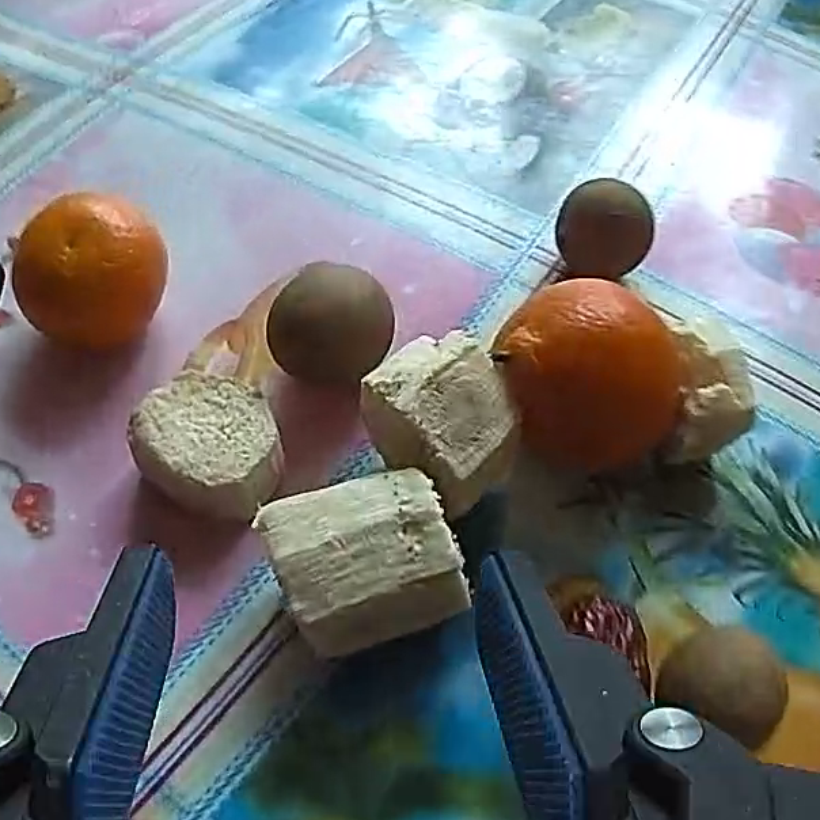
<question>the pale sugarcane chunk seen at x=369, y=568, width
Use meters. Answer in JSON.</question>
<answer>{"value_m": 0.027}</answer>
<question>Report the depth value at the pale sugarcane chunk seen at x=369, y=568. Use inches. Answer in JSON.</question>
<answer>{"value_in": 4.8}</answer>
